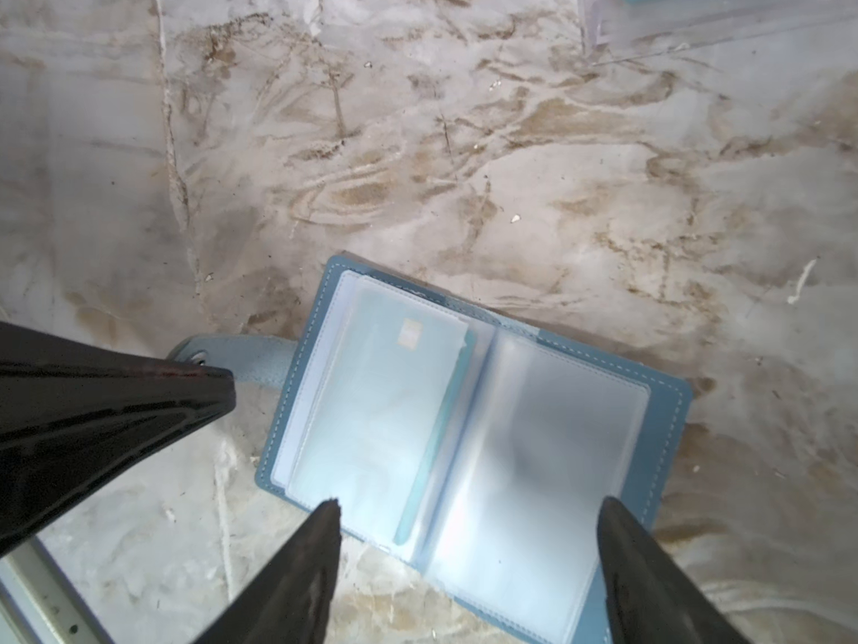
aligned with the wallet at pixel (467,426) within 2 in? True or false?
true
